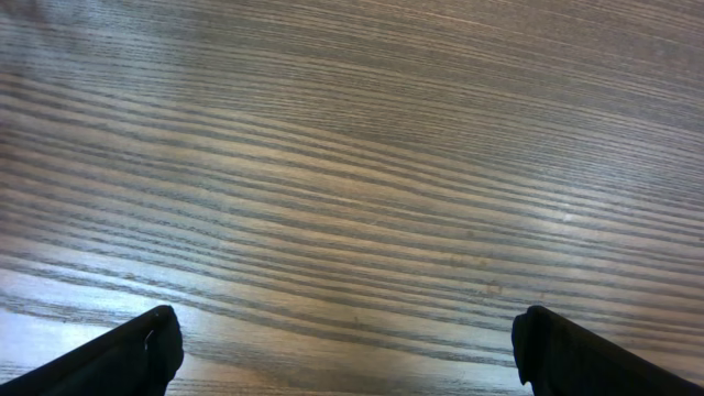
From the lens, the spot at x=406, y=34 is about 7.6 in away.
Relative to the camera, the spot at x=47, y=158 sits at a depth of 7.1 in.
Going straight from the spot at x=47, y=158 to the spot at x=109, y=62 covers 2.3 in.
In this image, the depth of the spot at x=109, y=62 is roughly 7.1 in.
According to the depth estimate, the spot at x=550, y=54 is 8.0 in from the camera.
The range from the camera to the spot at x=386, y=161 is 7.9 in.
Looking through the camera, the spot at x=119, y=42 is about 7.0 in away.
